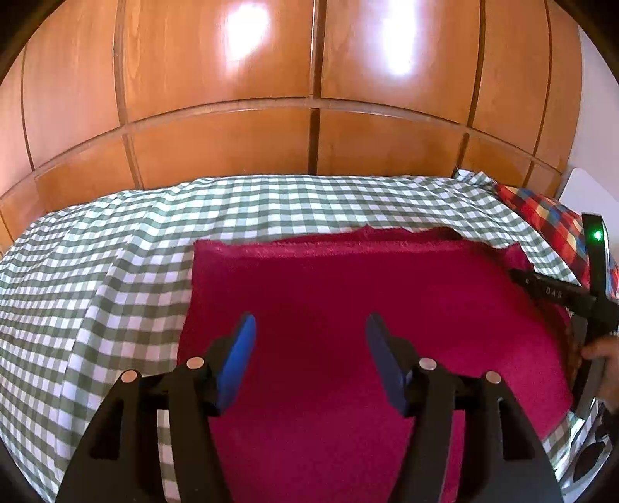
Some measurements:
[request] For my depth test, please say which of point 336,426 and point 333,184 is the farther object.
[reply] Point 333,184
[request] Point 202,300 is how far from the camera? A rough figure will do.
[reply] 18 centimeters
[request] How far into the scene is point 431,229, counting from the camera? A rough figure will do.
[reply] 29 centimeters
[request] Please give distance of point 431,229 from point 202,300. A rough figure will do.
[reply] 29 centimeters
[request] Depth check: is point 242,416 in front of point 144,220 from the camera's point of view?
[reply] Yep
[request] Depth estimate for point 260,83, please. A rough figure will do.
[reply] 34 centimeters
